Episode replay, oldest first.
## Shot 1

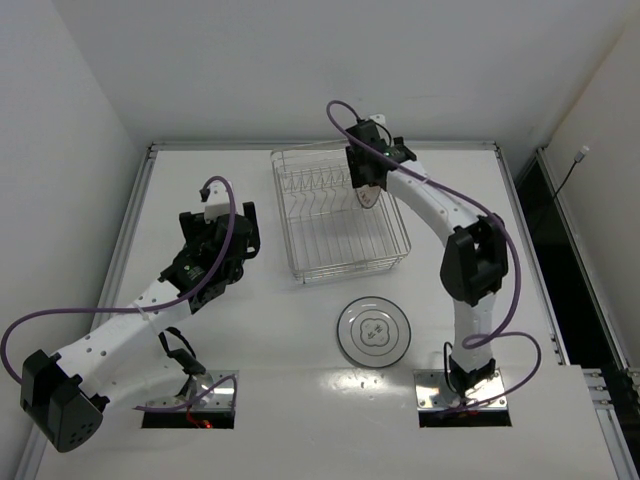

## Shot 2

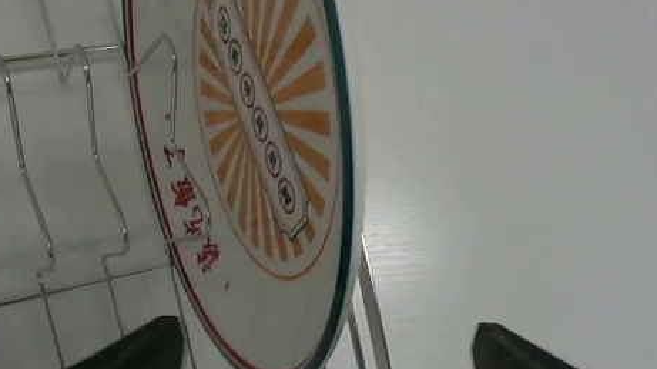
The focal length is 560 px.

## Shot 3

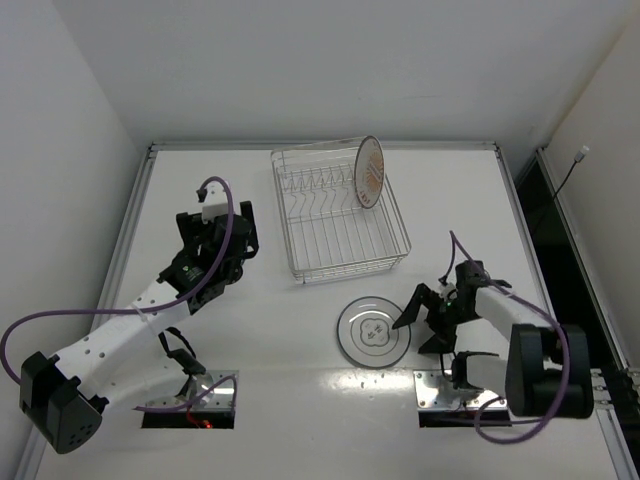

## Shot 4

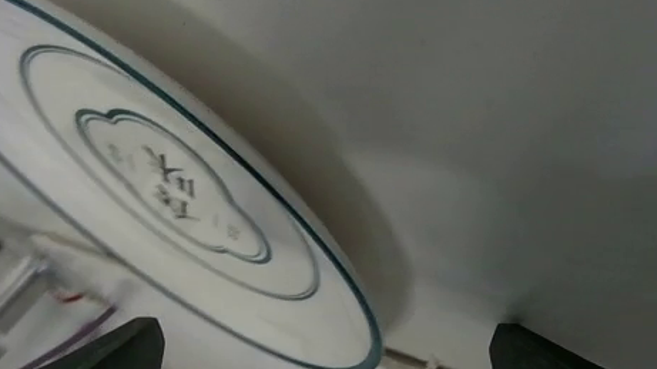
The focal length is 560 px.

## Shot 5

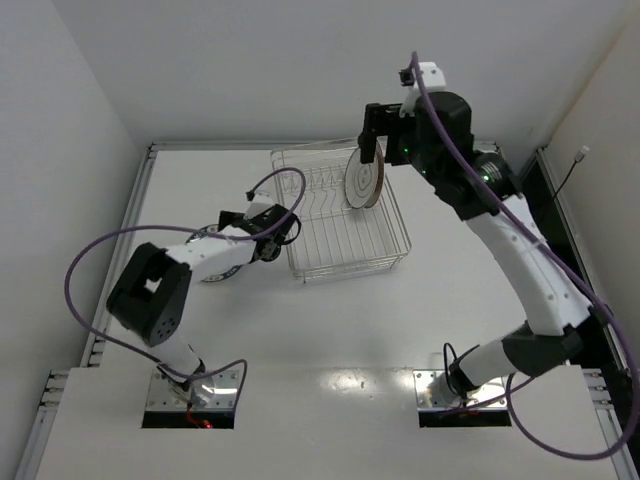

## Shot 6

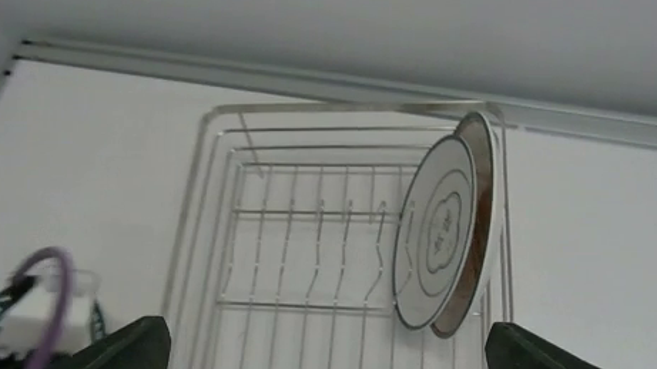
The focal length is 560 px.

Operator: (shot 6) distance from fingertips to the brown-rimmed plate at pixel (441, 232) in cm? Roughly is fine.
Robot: about 37 centimetres
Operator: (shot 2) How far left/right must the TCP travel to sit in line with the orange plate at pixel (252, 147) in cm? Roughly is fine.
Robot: left: 2 centimetres
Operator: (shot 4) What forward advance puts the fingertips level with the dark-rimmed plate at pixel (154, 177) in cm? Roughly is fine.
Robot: about 6 centimetres
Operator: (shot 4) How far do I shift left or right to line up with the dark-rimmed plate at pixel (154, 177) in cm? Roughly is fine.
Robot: left: 6 centimetres
